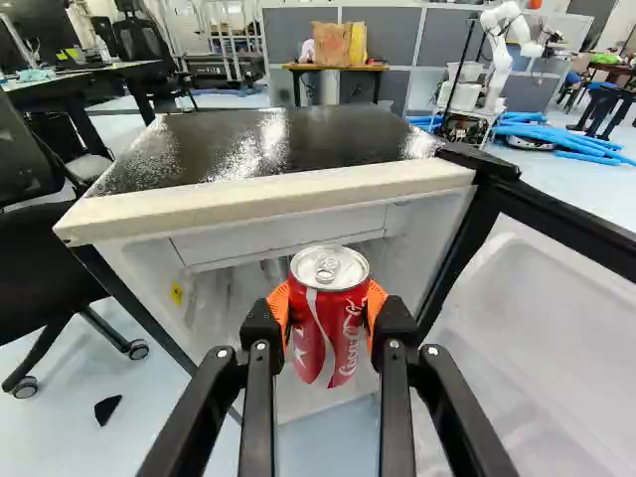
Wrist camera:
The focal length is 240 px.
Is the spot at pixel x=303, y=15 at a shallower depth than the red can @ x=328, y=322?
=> nope
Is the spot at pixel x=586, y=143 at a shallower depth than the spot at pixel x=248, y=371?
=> nope
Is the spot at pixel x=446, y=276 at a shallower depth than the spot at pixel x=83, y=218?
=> nope
